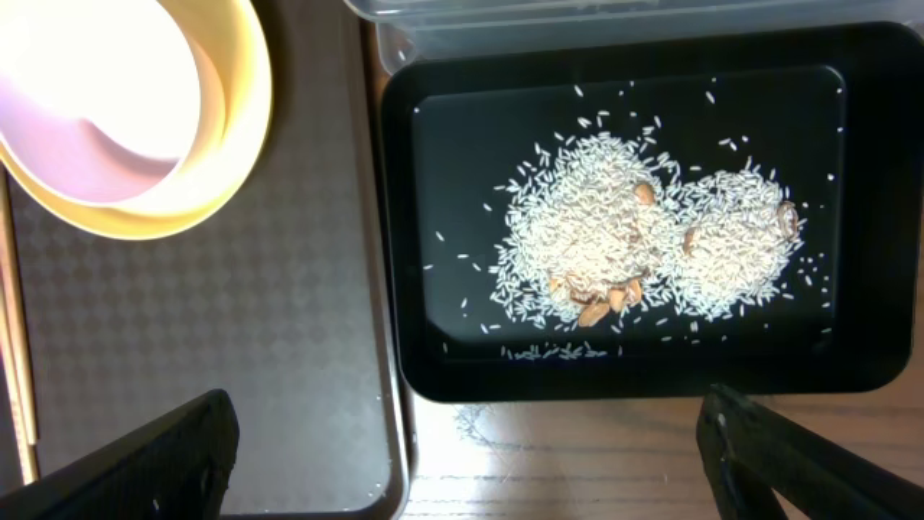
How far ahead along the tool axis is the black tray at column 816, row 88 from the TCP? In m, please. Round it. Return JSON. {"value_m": 0.21}
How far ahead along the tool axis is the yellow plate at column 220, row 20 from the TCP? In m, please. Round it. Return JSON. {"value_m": 0.24}
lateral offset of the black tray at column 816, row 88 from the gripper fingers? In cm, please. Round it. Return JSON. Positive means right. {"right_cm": 20}
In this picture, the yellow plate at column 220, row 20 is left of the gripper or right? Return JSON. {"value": "left"}
